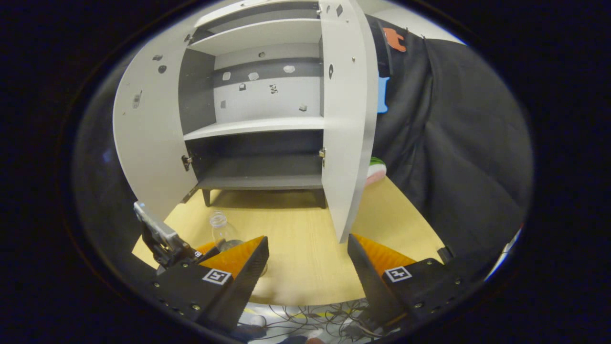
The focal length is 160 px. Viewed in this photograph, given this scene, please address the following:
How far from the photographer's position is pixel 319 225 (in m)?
0.477

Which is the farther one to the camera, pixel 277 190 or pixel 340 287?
pixel 277 190

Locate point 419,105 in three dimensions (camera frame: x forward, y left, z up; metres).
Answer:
(0.641, -0.690, 0.486)

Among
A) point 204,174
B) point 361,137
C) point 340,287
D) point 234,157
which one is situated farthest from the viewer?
point 234,157

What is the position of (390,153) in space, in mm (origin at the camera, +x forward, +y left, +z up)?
(854, -533, 159)

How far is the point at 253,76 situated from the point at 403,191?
1.301m

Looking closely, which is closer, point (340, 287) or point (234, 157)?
point (340, 287)

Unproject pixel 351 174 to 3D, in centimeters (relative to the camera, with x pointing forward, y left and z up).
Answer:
(21.2, -6.5, 0.3)

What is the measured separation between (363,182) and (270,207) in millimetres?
446

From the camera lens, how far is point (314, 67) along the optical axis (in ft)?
1.640

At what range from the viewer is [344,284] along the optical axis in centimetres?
27.9

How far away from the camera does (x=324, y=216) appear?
51.2cm

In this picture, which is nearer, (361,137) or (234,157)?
(361,137)

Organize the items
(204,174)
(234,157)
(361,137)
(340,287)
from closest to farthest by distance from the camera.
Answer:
1. (361,137)
2. (340,287)
3. (204,174)
4. (234,157)

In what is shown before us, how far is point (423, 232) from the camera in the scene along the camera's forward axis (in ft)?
1.275

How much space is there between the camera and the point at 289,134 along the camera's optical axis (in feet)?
2.160

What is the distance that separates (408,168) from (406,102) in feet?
1.766

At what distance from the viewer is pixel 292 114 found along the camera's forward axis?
61.4cm

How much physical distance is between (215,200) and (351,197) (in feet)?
2.036

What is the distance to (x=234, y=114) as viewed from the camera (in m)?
0.589

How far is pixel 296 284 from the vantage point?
28.6 centimetres

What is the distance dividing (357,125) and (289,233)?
1.328 feet

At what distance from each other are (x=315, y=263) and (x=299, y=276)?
0.062 meters
